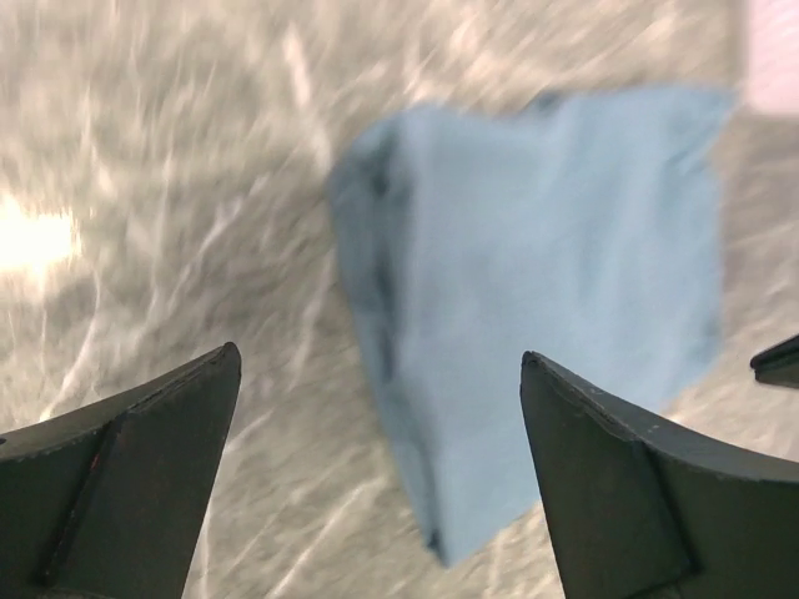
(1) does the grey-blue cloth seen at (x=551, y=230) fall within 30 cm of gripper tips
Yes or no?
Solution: yes
